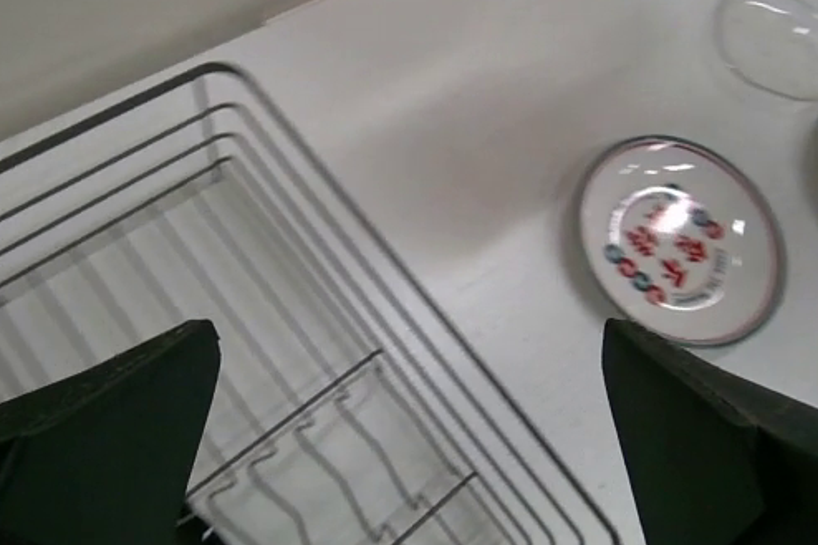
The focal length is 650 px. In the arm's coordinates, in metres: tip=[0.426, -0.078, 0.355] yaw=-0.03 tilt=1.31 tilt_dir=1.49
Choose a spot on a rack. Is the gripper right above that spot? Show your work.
Rack: at (394, 506)
Where the gripper would land: (335, 477)
Gap right in the image ≈ 0.042 m
Gap up in the image ≈ -0.018 m
Image right, in the arm's axes = (cos(yaw), sin(yaw)) = (cos(-0.03), sin(-0.03)) = (1.000, -0.030)
Image up, in the arm's axes = (-sin(yaw), cos(yaw)) = (0.030, 1.000)
Move = gap right × image right + gap up × image up = 0.042 × (1.000, -0.030) + (-0.018) × (0.030, 1.000) = (0.041, -0.019) m
Target = tip + move = (0.426, -0.078) + (0.041, -0.019) = (0.467, -0.097) m
Distance to move = √(0.041² + (-0.019)²) = 0.045 m
Lined up (within 0.02 m)? 0.045 ≥ 0.02, so no
